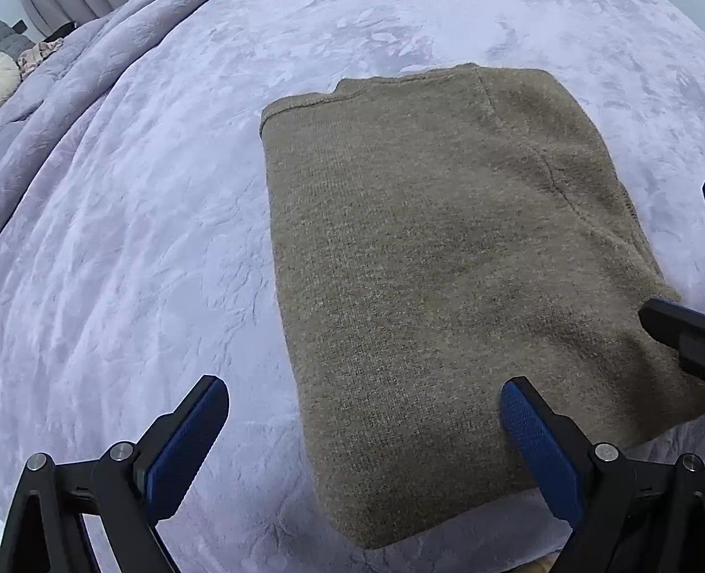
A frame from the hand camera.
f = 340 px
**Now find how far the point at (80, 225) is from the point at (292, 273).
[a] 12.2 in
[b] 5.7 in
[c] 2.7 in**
[a] 12.2 in

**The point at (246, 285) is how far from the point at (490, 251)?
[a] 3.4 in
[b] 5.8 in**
[b] 5.8 in

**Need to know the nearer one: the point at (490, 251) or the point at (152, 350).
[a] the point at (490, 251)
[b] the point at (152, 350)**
[a] the point at (490, 251)

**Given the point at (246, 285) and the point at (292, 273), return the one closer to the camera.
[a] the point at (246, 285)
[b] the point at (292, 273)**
[b] the point at (292, 273)

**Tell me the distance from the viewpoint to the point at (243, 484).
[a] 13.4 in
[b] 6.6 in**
[b] 6.6 in

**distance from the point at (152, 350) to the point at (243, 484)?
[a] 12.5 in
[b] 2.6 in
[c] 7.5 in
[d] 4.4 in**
[d] 4.4 in

